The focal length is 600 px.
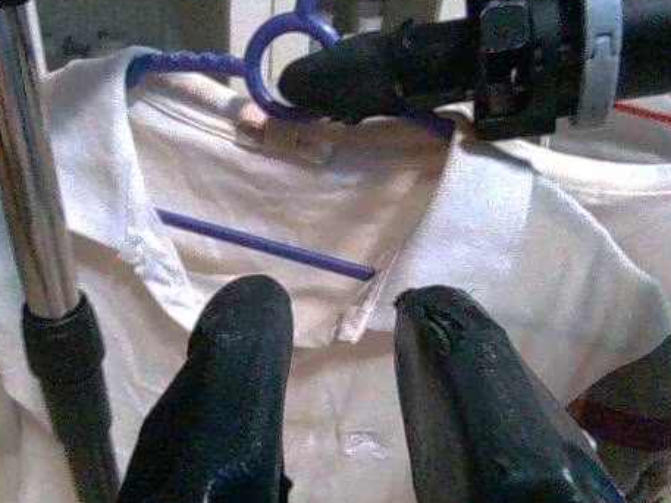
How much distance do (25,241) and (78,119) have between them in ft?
0.214

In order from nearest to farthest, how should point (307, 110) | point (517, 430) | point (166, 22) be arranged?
point (517, 430), point (307, 110), point (166, 22)

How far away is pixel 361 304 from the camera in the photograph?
27.8 cm

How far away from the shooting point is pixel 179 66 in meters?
0.255

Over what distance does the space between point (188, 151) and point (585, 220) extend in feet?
0.591

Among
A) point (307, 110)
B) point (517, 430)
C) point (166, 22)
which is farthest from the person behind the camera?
point (166, 22)

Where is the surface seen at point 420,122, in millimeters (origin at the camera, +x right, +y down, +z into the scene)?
(36, -56, 261)

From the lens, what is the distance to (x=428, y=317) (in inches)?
3.26

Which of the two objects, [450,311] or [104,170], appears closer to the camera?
[450,311]

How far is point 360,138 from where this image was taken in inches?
10.58

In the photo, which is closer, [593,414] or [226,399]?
[226,399]

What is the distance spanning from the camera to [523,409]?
67 millimetres

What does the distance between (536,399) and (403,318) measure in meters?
0.026

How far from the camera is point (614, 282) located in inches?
10.79

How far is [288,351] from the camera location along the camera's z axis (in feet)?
0.276

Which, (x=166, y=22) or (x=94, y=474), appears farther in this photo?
(x=166, y=22)

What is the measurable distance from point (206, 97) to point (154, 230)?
0.066 metres

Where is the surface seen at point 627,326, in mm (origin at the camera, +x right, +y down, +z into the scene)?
(135, 35, 283)

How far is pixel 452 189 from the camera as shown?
250mm

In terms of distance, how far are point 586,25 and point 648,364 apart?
0.556 ft

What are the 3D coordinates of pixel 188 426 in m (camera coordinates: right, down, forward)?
(-0.016, 0.019, 0.063)

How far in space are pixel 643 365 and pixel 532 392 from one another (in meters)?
0.257

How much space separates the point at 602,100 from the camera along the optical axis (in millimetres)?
214
